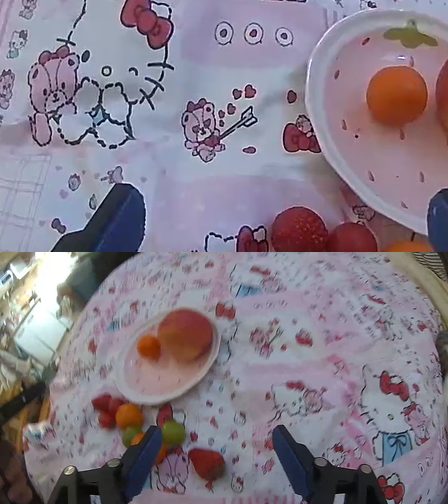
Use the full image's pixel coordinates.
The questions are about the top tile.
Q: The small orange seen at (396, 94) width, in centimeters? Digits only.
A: 4.5
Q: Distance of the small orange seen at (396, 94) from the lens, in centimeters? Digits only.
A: 28.6
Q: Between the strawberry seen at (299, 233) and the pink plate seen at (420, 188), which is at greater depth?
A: pink plate
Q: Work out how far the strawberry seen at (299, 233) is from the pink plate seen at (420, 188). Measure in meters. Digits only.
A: 0.107
